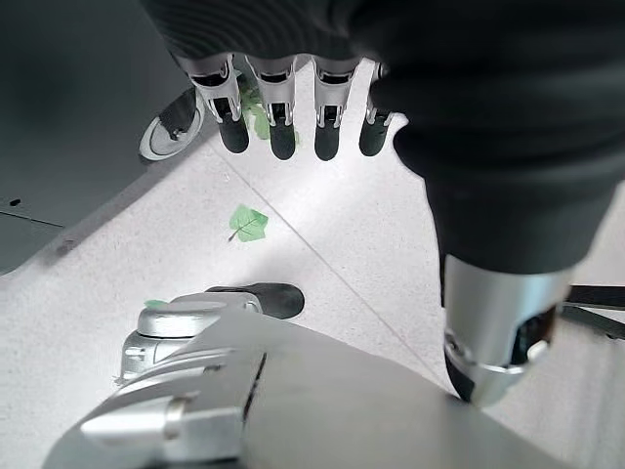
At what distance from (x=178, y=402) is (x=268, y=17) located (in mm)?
105

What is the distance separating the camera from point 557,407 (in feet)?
2.183

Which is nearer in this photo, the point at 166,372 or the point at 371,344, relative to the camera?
the point at 166,372

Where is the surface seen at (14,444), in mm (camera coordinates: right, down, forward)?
(-549, 344, 542)

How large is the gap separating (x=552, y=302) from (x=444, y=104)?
5.0cm

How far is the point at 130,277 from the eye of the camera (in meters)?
0.582

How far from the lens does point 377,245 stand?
0.668 metres

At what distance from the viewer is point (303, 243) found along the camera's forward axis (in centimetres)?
64.3

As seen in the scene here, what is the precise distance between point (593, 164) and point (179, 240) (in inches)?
25.29

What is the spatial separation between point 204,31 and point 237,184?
1.946 feet

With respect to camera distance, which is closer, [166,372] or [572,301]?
[166,372]

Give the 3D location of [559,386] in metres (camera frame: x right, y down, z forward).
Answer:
(0.525, 0.293, 0.675)

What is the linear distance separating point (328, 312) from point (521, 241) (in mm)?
578

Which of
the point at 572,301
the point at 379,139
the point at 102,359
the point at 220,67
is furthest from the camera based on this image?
the point at 102,359

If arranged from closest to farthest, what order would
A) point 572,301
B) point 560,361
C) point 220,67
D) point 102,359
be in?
point 220,67 < point 572,301 < point 102,359 < point 560,361

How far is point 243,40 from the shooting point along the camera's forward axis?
80 mm

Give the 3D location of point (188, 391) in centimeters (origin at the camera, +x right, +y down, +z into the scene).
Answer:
(-4.2, 4.4, 9.9)

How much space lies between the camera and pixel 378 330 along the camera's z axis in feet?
2.077

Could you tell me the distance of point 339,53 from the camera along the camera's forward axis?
0.274 feet

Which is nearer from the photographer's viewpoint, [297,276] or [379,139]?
[379,139]

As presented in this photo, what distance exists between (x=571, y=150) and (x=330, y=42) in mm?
59

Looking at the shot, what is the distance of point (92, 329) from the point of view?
561 millimetres

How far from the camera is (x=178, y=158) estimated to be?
2.102 ft
